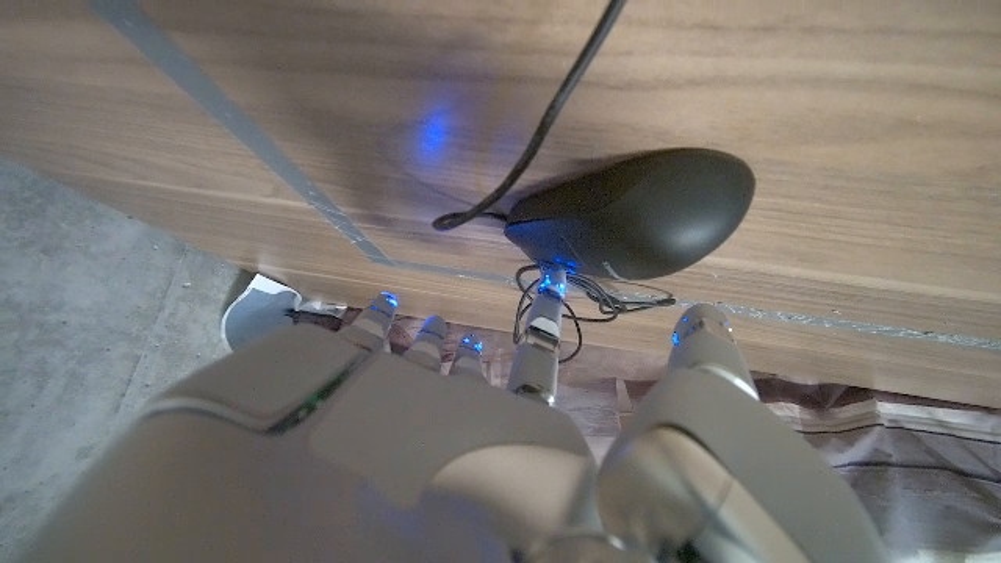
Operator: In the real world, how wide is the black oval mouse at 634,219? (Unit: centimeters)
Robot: 4.8 centimeters.
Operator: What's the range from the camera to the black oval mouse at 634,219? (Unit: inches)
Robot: 5.2 inches.
